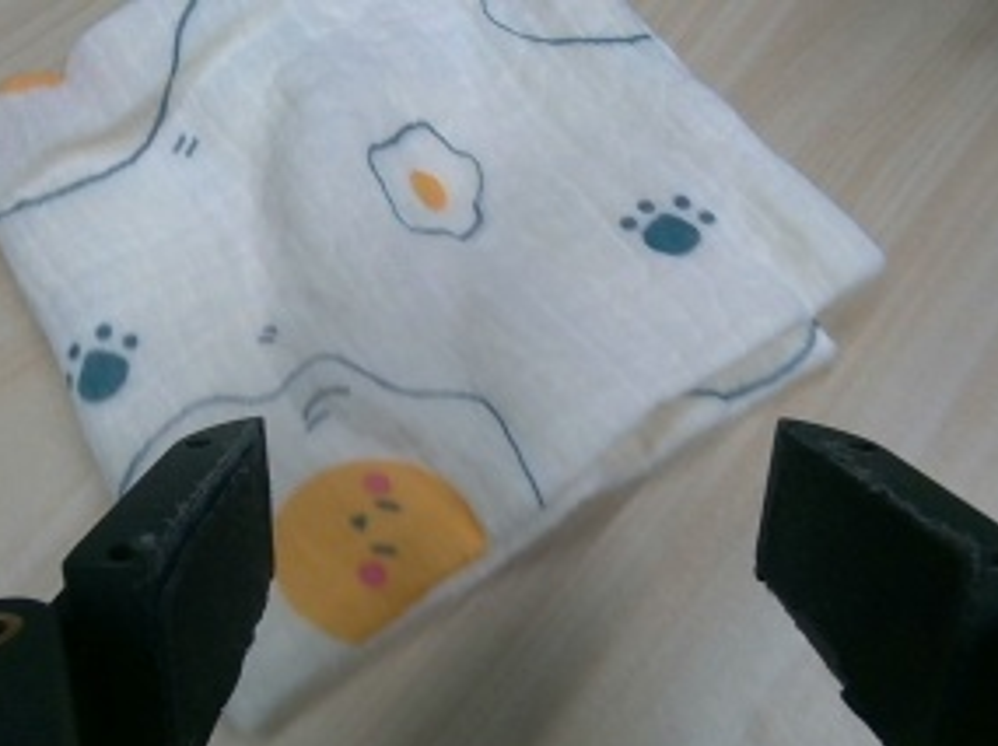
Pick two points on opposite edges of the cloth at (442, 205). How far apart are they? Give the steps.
Actual size ~ 14.7 cm
Edge pixels: (85, 436), (673, 56)
Apparent size = sqrt((673 - 85)**2 + (436 - 56)**2) = 700 px
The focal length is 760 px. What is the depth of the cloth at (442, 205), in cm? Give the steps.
Distance = focal length * actual size / apparent size = 760 * 14.7 / 700 = 16.0 cm
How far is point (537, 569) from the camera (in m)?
0.142
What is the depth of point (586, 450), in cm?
13.4
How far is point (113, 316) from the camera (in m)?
0.147
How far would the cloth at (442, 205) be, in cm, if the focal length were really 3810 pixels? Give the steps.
Distance = focal length * actual size / apparent size = 3810 * 14.7 / 700 = 80.0 cm
